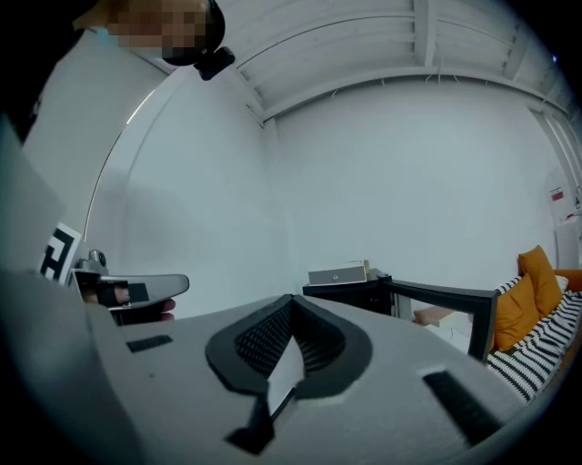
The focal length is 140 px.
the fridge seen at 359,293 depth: 52.1 cm.
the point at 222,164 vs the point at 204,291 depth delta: 24.0 cm.
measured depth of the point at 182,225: 47.2 cm.
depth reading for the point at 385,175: 80.2 cm.
